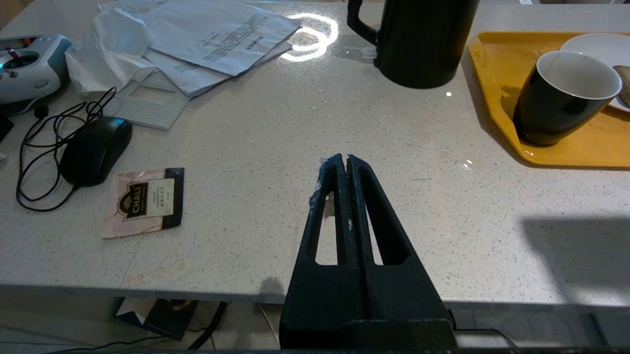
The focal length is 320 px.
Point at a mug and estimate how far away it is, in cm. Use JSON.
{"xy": [581, 82], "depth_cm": 41.5}
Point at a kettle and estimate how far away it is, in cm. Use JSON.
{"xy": [419, 40], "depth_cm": 46.3}
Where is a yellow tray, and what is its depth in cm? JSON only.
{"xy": [506, 52], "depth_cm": 56.7}
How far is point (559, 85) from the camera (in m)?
0.43
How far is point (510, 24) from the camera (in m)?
0.62
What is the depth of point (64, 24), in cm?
62.9
